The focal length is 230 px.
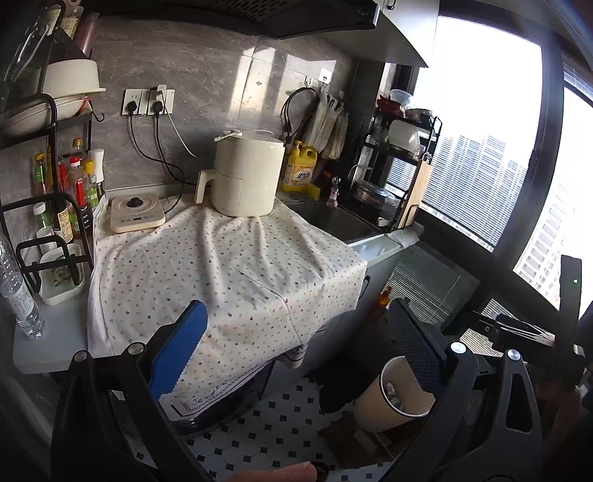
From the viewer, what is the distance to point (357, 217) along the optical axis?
0.992 m

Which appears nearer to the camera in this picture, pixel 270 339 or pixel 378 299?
pixel 270 339

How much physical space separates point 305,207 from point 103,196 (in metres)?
0.816

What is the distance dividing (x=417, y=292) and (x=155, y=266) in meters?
1.178

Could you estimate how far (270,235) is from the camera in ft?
2.228

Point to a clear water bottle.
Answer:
(19,297)

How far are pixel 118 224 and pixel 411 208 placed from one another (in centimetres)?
106.3

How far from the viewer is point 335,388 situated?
3.750ft

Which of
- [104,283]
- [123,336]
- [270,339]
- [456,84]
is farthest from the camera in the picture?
[456,84]

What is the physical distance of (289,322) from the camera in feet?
1.656

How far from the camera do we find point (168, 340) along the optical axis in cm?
7.4

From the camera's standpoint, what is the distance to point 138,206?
581 mm

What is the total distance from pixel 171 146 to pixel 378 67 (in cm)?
102.7

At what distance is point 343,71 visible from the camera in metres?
0.924

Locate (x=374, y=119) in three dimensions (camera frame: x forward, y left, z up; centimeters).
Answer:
(96.8, -38.6, 57.7)

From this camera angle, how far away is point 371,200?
968 mm

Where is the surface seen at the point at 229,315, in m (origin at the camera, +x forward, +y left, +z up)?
(0.387, 0.122, -0.143)

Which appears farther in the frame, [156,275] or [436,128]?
[436,128]
